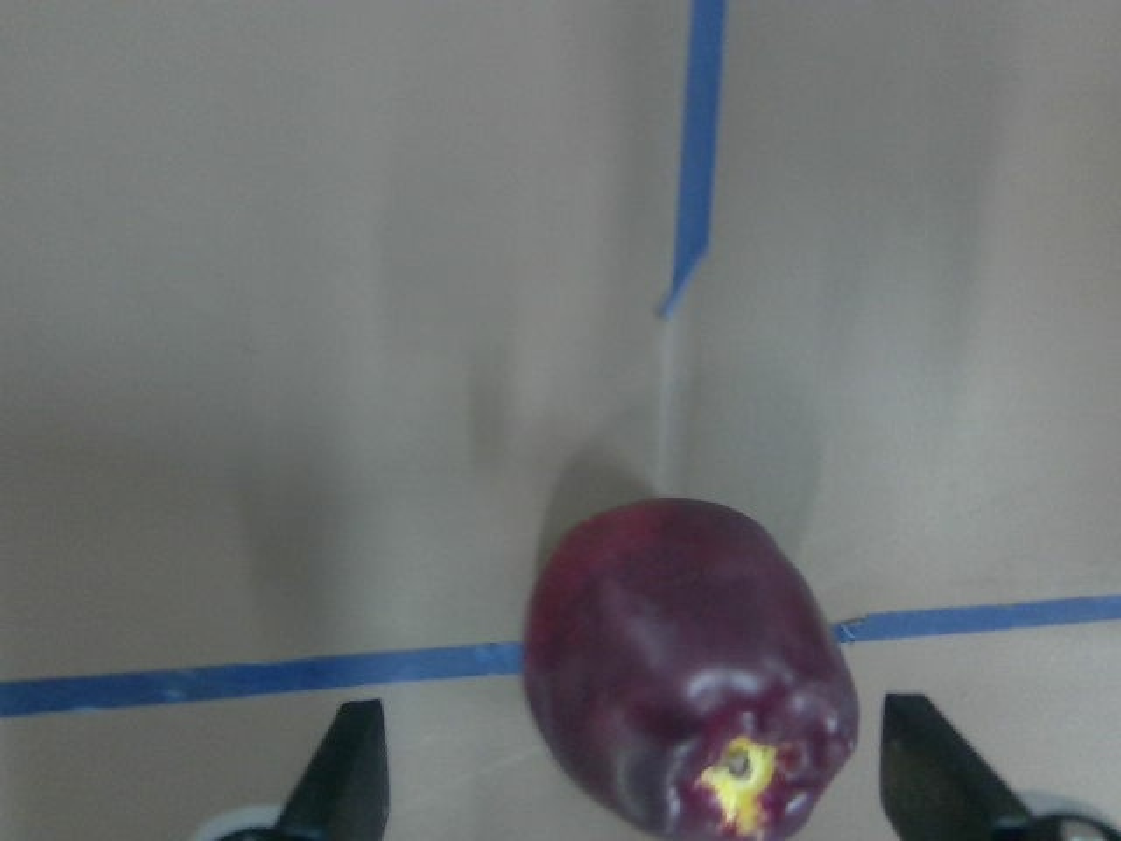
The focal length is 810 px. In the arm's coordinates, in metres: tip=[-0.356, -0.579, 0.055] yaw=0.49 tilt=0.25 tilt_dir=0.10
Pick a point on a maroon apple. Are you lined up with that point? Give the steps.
Maroon apple: at (690, 692)
Where the gripper would land: (563, 597)
Error right in the image ≈ 0.019 m
Error up in the image ≈ -0.005 m
Image right, in the arm's axes = (cos(yaw), sin(yaw)) = (cos(0.49), sin(0.49)) = (0.882, 0.471)
Image up, in the arm's axes = (-sin(yaw), cos(yaw)) = (-0.471, 0.882)
Move = error right * image right + error up * image up = 0.019 * (0.882, 0.471) + (-0.005) * (-0.471, 0.882) = (0.019, 0.005) m
Goal = tip + move = (-0.356, -0.579) + (0.019, 0.005) = (-0.337, -0.574) m
Distance to move = sqrt(0.019^2 + 0.005^2) = 0.01965 m
Lined up (within 0.02 m)? 0.01965 < 0.02, so yes
